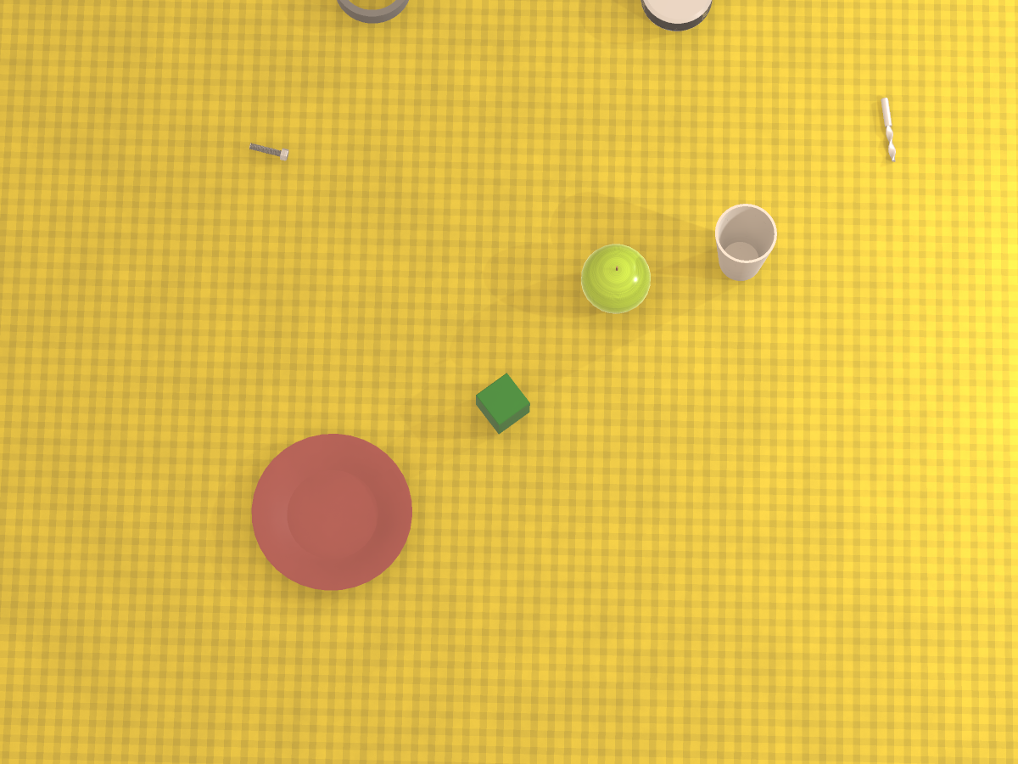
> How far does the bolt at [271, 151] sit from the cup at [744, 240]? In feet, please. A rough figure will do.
2 feet.
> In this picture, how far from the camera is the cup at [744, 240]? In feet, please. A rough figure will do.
15 feet.
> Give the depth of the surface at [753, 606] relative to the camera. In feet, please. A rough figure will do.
14 feet.
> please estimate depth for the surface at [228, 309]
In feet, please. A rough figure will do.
15 feet.
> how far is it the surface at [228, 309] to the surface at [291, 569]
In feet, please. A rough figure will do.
1 foot.
